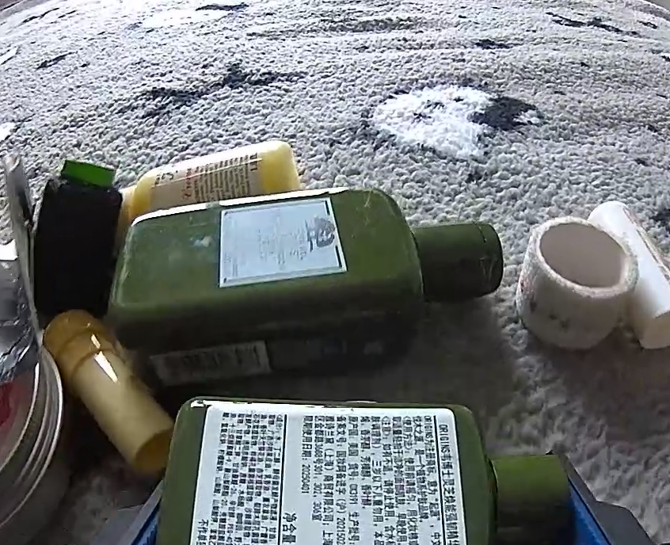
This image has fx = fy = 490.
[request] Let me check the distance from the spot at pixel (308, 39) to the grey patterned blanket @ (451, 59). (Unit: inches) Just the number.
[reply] 4.1
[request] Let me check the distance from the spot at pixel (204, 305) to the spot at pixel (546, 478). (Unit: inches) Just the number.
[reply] 3.3
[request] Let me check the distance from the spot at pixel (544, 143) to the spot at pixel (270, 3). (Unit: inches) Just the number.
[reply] 12.0
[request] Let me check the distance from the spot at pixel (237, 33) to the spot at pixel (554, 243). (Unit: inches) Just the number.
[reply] 11.9
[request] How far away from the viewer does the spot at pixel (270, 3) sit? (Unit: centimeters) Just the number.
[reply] 40.0
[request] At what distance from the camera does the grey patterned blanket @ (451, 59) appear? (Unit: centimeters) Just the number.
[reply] 28.7
